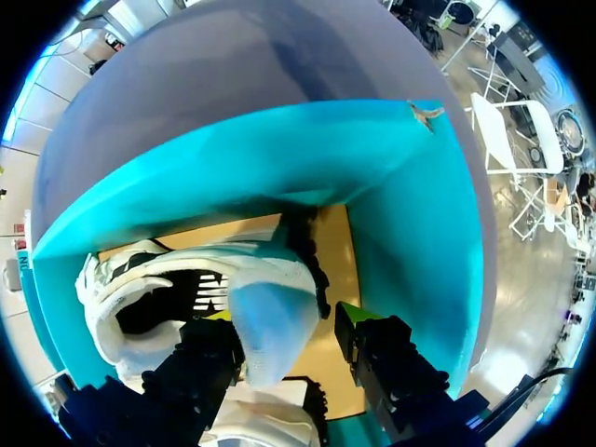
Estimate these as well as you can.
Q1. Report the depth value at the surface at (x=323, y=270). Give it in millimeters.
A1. about 175 millimeters

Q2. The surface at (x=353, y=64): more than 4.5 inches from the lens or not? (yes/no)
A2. yes

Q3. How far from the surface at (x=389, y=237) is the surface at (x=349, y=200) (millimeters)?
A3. about 68 millimeters

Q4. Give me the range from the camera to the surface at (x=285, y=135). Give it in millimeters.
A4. about 47 millimeters

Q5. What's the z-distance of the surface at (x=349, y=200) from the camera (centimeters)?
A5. about 15.7 centimeters

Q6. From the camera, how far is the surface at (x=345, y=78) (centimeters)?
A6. about 18.2 centimeters

